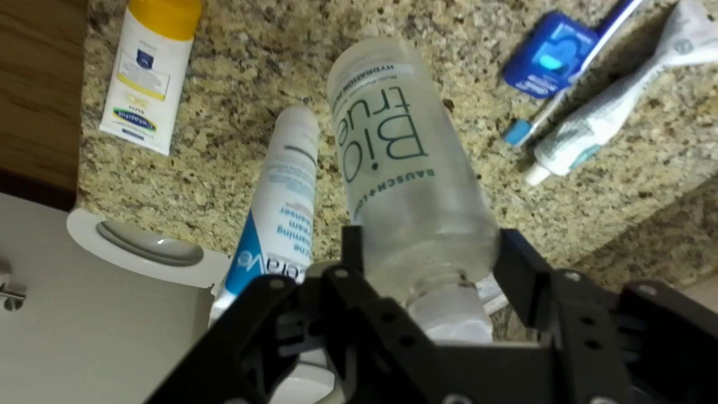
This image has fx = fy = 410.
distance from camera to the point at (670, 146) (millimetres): 387
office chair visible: N.
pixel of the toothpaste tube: (617, 100)
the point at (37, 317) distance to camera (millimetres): 1252
